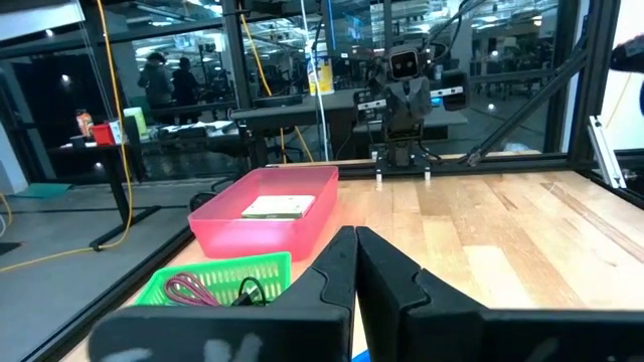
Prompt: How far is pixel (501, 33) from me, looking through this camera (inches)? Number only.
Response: 113

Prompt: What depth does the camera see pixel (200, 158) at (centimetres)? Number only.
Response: 368

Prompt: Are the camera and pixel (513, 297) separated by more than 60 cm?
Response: No

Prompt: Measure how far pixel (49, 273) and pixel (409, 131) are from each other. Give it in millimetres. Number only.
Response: 2595

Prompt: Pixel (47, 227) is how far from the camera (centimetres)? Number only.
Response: 294

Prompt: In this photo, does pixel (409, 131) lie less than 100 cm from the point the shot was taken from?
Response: Yes

